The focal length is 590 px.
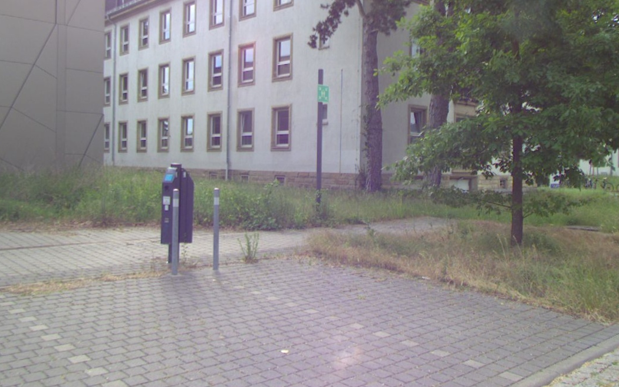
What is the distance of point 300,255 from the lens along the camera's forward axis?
9353 millimetres

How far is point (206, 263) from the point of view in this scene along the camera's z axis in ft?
27.6

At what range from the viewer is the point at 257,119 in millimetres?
30670

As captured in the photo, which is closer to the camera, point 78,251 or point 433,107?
point 78,251

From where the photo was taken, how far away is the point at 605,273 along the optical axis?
301 inches

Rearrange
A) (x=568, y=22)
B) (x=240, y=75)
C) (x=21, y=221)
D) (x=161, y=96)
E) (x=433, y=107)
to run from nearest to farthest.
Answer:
(x=568, y=22), (x=21, y=221), (x=433, y=107), (x=240, y=75), (x=161, y=96)

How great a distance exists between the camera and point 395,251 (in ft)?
30.7

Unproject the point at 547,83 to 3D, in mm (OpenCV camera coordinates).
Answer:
(3461, -1549, 8742)

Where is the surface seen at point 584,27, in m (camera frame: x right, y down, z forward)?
(4.65, -2.73, 10.18)

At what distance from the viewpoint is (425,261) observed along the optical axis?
8.35 m

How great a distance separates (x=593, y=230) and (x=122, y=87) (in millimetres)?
37264

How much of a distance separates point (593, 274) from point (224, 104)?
27.2 m

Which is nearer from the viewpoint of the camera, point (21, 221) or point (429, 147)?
point (429, 147)

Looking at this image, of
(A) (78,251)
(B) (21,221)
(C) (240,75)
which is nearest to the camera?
(A) (78,251)

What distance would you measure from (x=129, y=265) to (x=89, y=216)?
4326 millimetres

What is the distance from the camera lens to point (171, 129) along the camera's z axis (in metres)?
37.0

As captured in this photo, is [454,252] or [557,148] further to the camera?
[454,252]

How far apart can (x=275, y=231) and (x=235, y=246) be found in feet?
7.20

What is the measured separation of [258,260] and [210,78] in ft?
87.1

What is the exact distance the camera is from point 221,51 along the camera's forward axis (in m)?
32.8

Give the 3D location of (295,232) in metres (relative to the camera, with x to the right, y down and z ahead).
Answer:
(-0.30, 0.76, 12.05)

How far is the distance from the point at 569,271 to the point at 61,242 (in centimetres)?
756

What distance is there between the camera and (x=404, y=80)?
1006cm
